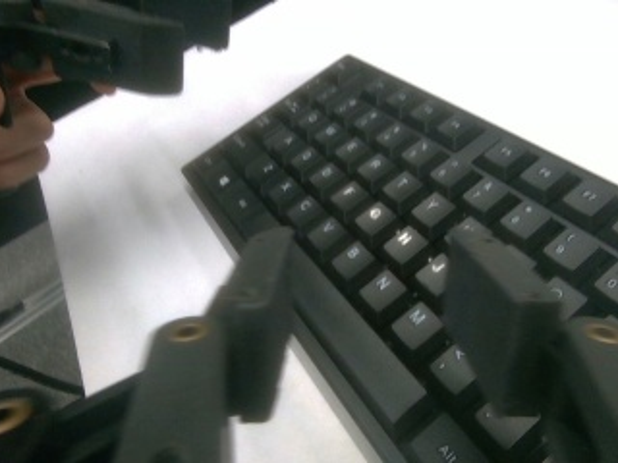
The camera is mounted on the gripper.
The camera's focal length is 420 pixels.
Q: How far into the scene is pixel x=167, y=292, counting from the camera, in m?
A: Close to 0.214 meters.
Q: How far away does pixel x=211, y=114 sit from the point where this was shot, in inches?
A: Roughly 12.0 inches from the viewpoint.
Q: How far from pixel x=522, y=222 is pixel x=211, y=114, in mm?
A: 230 millimeters or so.
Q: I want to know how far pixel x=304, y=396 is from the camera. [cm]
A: Roughly 15.9 centimeters.
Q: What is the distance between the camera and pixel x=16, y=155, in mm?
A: The camera is 207 millimeters from pixel x=16, y=155.
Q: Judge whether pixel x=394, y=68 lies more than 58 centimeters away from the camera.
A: No.
